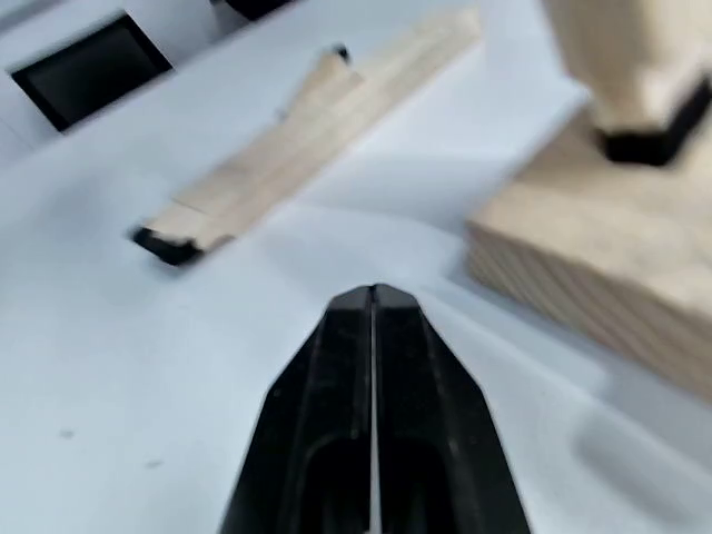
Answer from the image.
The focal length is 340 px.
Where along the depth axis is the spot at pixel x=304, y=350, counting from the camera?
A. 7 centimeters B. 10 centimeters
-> A
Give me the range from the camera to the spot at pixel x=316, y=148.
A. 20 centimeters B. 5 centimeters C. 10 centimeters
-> A
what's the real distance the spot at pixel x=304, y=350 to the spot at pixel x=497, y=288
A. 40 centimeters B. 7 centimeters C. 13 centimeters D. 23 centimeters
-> B
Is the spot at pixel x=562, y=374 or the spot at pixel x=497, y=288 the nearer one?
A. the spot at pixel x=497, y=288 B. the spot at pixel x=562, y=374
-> B
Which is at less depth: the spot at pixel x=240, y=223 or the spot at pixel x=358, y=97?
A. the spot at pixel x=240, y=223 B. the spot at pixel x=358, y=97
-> A
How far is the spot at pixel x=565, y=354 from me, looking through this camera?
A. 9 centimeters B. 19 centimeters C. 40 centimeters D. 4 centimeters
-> A
